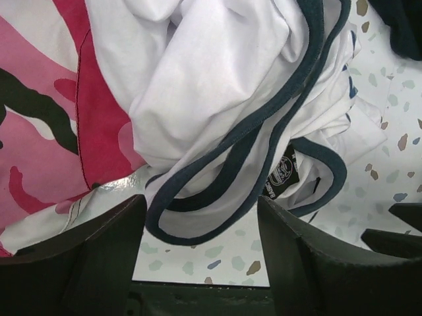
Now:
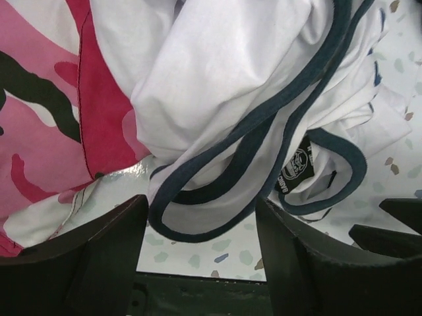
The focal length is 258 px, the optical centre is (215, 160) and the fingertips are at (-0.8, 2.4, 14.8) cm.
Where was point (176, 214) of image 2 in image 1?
[170, 221]
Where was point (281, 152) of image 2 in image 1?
[268, 159]
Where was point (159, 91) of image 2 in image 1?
[155, 105]
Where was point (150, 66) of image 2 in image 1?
[146, 83]
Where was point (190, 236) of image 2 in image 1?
[185, 239]
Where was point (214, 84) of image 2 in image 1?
[205, 98]
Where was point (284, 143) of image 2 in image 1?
[270, 151]
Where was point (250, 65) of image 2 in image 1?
[237, 81]
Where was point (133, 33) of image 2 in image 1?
[131, 54]
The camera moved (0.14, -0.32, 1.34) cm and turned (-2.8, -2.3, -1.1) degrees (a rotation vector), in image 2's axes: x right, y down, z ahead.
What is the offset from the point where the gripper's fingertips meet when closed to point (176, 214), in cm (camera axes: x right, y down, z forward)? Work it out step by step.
Same point in image 1: (170, 221)
Lens distortion: small
Corrected for the turn = (170, 221) rotated by (2.8, 2.3, 1.1) degrees = (180, 207)
Parallax in y = 207 - 214 = -7 px, too small to triangulate
Depth by eye ≈ 17.5 cm
Right of the camera = (x - centre x) × depth / focal length = (176 - 215) × 17.5 / 258 = -2.6 cm
Down from the camera = (y - centre y) × depth / focal length = (214 - 160) × 17.5 / 258 = 3.7 cm
From the fingertips = (right, down, depth) - fingertips = (-2.6, 3.7, 17.5) - (-0.8, 2.4, 14.8) = (-1.8, 1.3, 2.7) cm
Would the fingertips close on that exact spot? no
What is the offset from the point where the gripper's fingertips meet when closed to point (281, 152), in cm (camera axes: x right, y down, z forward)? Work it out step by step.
Same point in image 1: (268, 159)
Lens distortion: small
Corrected for the turn = (268, 159) rotated by (2.8, 2.3, 1.1) degrees = (279, 147)
Parallax in y = 147 - 152 = -5 px, too small to triangulate
Depth by eye ≈ 17.1 cm
Right of the camera = (x - centre x) × depth / focal length = (281 - 215) × 17.1 / 258 = 4.4 cm
Down from the camera = (y - centre y) × depth / focal length = (152 - 160) × 17.1 / 258 = -0.5 cm
From the fingertips = (right, down, depth) - fingertips = (4.4, -0.5, 17.1) - (-0.8, 2.4, 14.8) = (5.2, -2.9, 2.3) cm
Would the fingertips close on that exact spot? no
